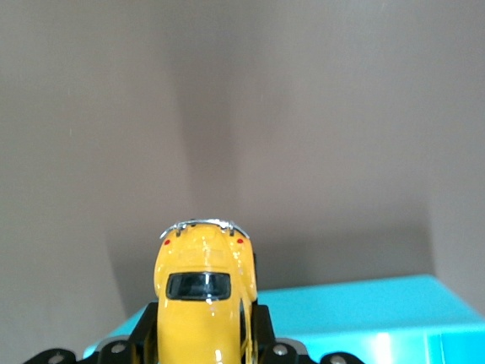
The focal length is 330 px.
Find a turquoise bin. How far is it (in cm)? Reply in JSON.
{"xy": [430, 356], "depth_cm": 30.5}
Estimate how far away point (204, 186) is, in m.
0.33
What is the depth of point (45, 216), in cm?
38.3
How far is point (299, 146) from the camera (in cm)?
30.0
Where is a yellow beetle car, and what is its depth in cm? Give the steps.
Location: (206, 290)
Edge pixels: (158, 312), (251, 311)
Size in the image = sqrt((251 - 158)^2 + (312 - 311)^2) = 93 px
Physical size ≈ 3.9 cm
Depth = focal length * physical size / size in the image = 330 * 3.9 / 93 = 13.8 cm
